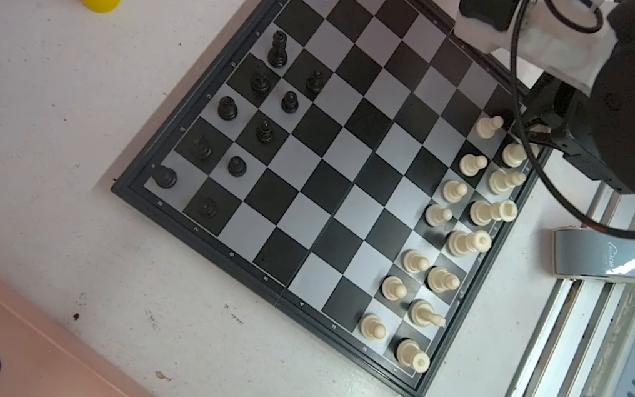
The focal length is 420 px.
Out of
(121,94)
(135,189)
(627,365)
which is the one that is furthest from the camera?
(627,365)

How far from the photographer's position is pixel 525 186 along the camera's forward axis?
0.33m

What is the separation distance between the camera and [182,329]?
0.30 metres

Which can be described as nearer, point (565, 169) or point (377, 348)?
point (377, 348)

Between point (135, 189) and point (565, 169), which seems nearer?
point (135, 189)

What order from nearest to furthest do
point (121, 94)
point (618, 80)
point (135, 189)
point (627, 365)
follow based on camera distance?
1. point (618, 80)
2. point (135, 189)
3. point (121, 94)
4. point (627, 365)

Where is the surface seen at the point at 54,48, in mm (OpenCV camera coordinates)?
(-174, -94, 303)

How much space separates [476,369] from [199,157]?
260mm

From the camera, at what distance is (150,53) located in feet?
1.02

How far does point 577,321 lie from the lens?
0.34 m

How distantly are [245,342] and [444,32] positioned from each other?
0.27 m

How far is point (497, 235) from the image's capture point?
319 millimetres

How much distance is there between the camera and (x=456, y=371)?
324 millimetres

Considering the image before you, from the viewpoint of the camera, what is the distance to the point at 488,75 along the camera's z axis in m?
0.33

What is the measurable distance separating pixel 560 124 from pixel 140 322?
0.944 feet

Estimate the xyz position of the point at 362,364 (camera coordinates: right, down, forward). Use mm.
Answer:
(33, 108, 295)

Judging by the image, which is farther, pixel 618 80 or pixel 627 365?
pixel 627 365

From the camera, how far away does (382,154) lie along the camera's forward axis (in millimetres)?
308

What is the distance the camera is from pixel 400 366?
29.8 cm

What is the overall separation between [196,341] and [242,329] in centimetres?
3.0

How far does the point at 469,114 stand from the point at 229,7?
0.20 m

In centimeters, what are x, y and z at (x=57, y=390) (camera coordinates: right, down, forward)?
(-15.8, 11.1, 28.3)

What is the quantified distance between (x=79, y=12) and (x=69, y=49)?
25 millimetres
